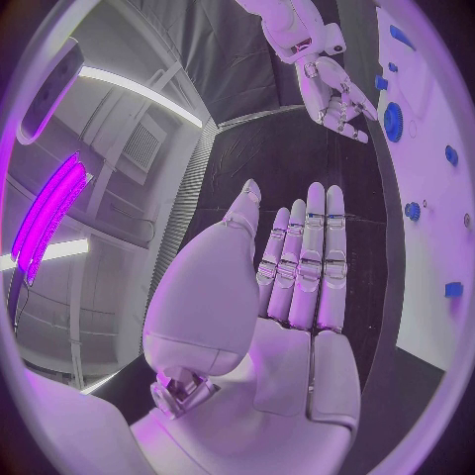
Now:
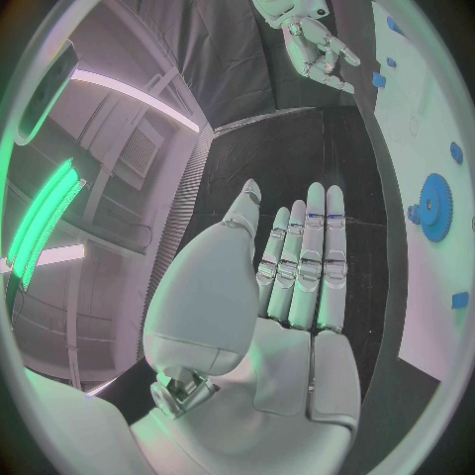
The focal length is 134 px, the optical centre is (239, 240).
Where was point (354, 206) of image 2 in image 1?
[356, 204]
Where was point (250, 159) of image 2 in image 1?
[254, 155]
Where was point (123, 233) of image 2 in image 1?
[126, 227]
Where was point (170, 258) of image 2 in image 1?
[173, 253]
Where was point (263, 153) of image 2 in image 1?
[267, 150]
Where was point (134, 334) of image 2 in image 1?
[136, 328]
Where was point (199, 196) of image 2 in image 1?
[202, 191]
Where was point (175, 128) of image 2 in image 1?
[178, 123]
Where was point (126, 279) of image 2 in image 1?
[129, 273]
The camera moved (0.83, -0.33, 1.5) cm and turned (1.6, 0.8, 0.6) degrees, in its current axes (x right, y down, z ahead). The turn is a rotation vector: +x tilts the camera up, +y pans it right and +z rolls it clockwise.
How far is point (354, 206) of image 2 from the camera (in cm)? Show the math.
In image 1: (356, 204)
Lens distortion: too large to triangulate
Depth by eye ≈ 51.6 cm
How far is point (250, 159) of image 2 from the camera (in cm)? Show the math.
In image 1: (254, 155)
Lens distortion: too large to triangulate
Depth by eye ≈ 97.6 cm
